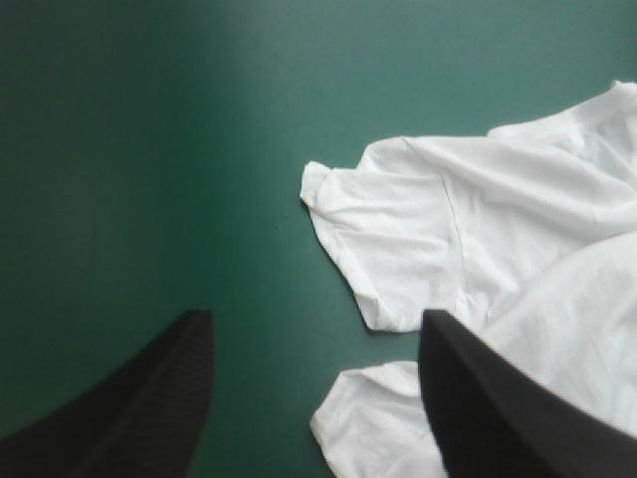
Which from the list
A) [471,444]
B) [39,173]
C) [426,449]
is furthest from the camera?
[39,173]

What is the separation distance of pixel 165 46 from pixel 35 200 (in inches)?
8.07

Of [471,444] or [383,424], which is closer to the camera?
[471,444]

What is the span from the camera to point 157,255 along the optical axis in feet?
1.40

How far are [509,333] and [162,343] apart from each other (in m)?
0.35

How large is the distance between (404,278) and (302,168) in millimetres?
139

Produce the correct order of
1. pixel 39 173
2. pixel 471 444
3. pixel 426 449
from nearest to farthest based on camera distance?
pixel 471 444
pixel 426 449
pixel 39 173

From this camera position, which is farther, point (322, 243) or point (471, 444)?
point (322, 243)

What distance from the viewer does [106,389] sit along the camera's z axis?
0.08m

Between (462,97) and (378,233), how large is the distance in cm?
17.2

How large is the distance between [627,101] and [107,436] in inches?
21.39

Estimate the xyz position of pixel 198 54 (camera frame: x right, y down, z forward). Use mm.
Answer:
(-122, -169, 521)

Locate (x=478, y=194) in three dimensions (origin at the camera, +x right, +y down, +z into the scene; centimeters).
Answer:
(14.5, -1.8, 43.7)

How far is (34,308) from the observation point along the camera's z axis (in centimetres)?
40.8

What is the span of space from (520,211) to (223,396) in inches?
11.50

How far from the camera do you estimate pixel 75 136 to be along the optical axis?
0.48m

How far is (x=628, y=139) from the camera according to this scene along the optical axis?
0.46 meters

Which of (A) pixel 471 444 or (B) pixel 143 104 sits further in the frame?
(B) pixel 143 104

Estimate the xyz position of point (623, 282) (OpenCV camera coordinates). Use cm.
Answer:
(25.0, 5.5, 40.3)

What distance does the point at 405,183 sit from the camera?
45.0 centimetres

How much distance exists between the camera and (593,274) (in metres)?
0.41

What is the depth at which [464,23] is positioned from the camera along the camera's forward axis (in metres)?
0.53

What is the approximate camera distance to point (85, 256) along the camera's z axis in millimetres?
427
